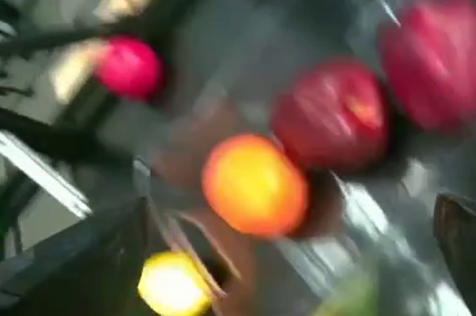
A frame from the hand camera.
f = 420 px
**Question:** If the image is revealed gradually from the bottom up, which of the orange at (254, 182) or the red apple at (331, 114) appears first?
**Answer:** the orange

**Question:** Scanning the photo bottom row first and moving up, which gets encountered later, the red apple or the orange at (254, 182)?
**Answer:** the red apple

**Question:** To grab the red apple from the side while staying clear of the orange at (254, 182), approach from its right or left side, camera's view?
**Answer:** right

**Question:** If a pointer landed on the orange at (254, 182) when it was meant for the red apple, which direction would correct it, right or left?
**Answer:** right

